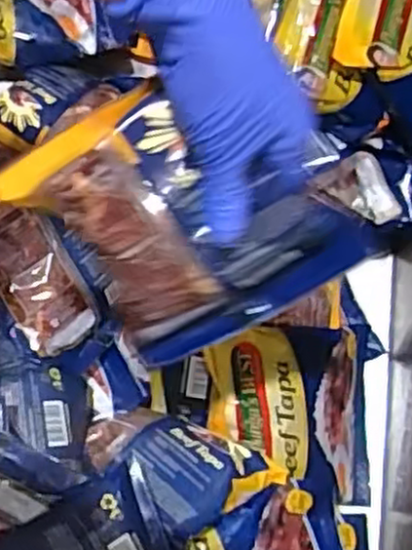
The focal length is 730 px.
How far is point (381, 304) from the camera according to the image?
682 millimetres

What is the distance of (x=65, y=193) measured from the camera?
14.35 inches

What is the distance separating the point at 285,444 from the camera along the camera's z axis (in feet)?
1.82

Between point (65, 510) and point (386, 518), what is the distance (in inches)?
12.30

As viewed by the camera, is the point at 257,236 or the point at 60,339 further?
the point at 60,339

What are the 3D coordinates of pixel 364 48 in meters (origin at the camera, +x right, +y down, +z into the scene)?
(0.120, -0.174, 0.574)

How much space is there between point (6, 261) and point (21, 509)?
0.18 metres

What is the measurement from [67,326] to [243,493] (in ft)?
0.57

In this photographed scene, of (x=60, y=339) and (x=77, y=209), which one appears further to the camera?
(x=60, y=339)

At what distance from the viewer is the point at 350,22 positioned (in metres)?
0.58

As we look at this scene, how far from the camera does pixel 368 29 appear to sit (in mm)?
581

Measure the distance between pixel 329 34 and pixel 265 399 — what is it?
0.28m

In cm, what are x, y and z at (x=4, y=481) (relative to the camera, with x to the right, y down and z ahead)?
(-12.0, 12.1, 42.6)

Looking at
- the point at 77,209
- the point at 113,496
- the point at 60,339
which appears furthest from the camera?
the point at 60,339

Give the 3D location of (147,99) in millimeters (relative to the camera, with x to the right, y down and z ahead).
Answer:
(-29, -87, 359)

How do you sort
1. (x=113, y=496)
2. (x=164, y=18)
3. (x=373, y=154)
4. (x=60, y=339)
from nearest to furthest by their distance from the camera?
(x=164, y=18)
(x=113, y=496)
(x=60, y=339)
(x=373, y=154)

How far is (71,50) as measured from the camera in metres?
0.66

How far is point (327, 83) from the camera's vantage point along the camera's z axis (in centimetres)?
56.9

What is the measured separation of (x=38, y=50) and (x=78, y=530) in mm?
433

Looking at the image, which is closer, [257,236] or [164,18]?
[164,18]

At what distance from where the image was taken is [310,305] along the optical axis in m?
0.61

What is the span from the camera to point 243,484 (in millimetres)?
528

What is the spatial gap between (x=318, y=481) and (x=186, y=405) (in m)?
0.12
